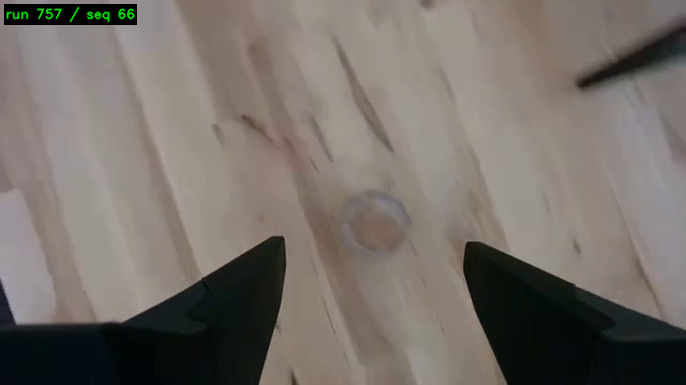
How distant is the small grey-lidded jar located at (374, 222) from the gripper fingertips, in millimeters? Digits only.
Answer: 151
